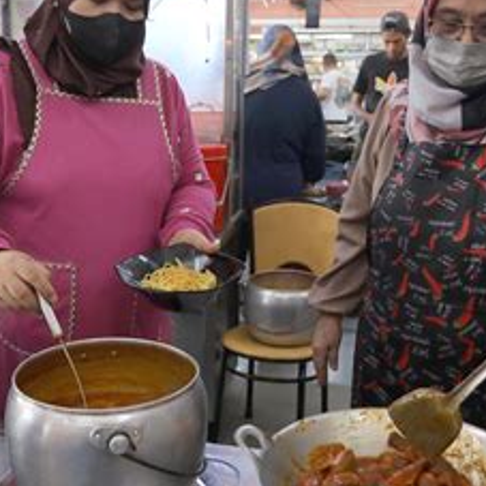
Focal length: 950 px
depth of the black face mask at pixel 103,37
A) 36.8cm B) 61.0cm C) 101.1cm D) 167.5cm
D)

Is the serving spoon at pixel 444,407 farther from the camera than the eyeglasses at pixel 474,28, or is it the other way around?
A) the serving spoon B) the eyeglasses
B)

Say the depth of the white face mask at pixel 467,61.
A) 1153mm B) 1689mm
B)

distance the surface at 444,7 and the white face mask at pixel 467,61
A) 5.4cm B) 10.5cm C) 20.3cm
B)

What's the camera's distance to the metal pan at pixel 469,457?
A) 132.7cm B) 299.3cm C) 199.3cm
A)

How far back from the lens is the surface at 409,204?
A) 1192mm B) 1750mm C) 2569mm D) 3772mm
B)

